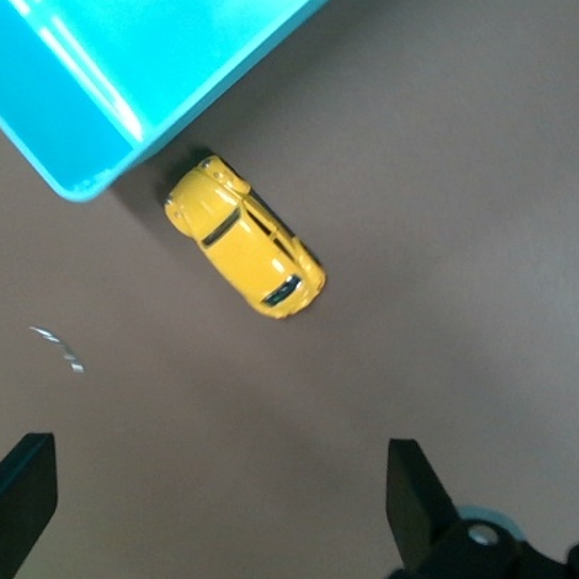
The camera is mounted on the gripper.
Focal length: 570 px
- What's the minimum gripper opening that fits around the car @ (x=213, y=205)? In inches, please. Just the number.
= 1.8
